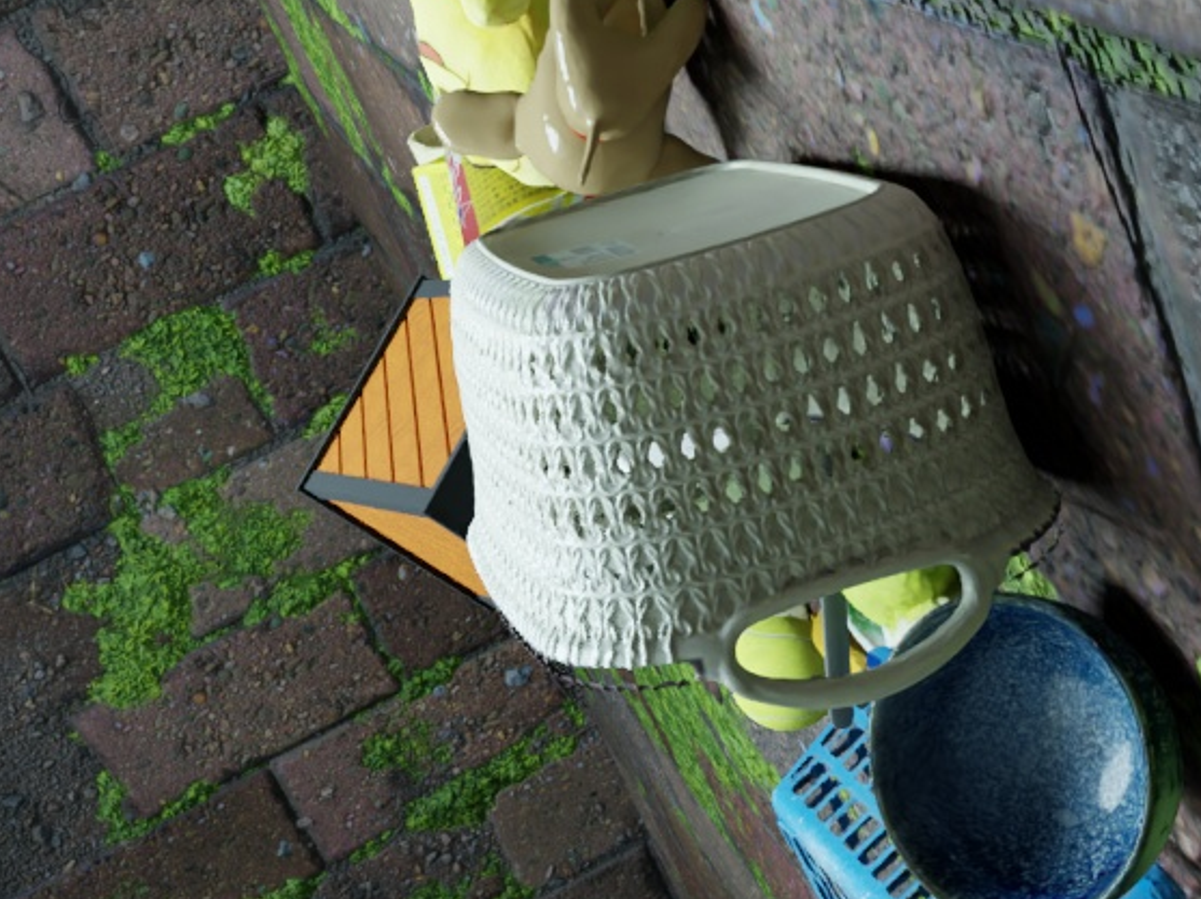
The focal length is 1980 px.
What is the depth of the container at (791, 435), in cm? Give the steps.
Opposite edges: (474, 496), (1058, 500)
True size ~ 20.5 cm
Size in the image = sqrt((1058 - 474)**2 + (500 - 496)**2) = 584 px
Depth = focal length * true size / size in the image = 1980 * 20.5 / 584 = 69.5 cm
